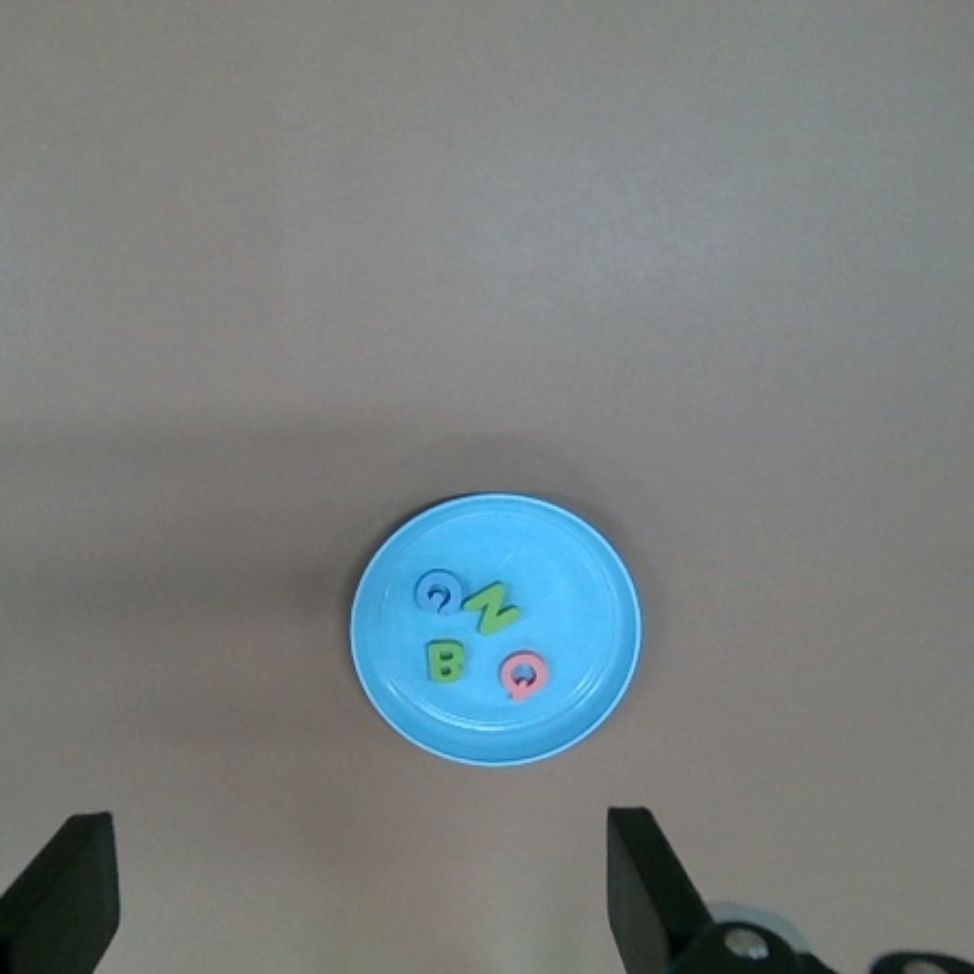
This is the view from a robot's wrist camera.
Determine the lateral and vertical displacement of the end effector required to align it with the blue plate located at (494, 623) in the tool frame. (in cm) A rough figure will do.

7 cm right and 6 cm down.

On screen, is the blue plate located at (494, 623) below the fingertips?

No.

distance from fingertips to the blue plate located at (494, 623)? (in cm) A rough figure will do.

About 42 cm.

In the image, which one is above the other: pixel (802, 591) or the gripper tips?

Pixel (802, 591).

